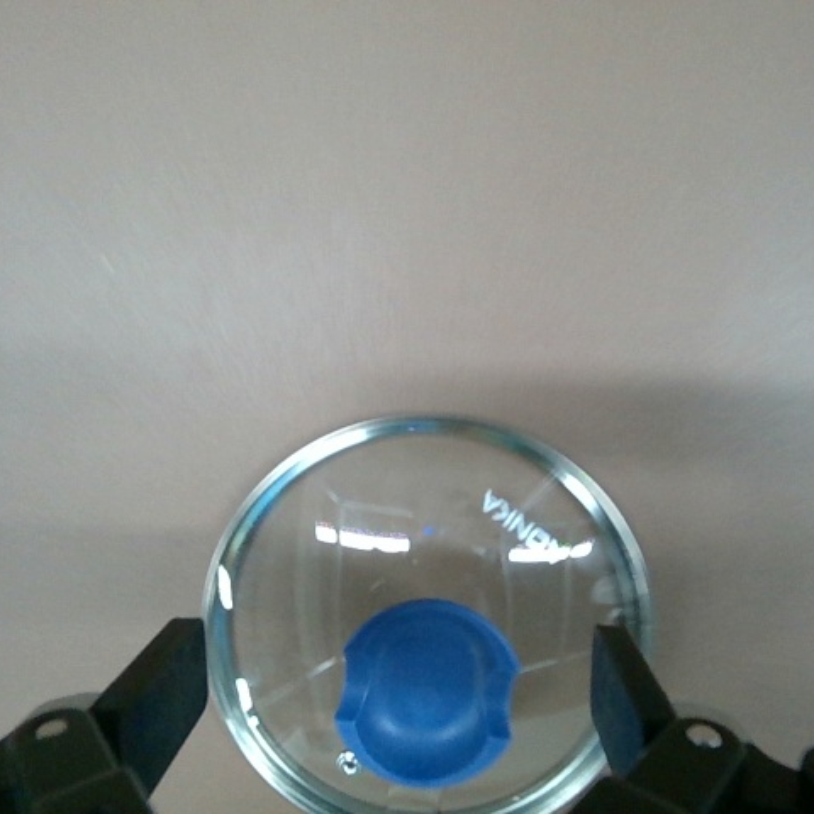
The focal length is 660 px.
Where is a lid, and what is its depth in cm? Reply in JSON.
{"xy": [411, 585], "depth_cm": 25.4}
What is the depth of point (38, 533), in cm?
25.4
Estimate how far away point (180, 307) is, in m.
0.249
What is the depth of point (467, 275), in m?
0.249
